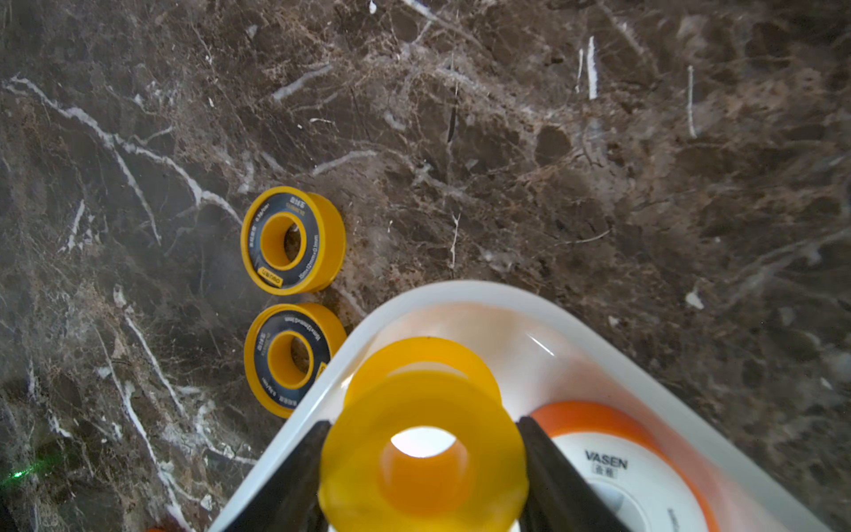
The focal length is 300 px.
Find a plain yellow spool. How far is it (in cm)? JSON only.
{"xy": [358, 465], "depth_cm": 7.4}
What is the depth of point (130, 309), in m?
0.218
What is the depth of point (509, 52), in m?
0.145
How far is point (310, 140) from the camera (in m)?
0.175
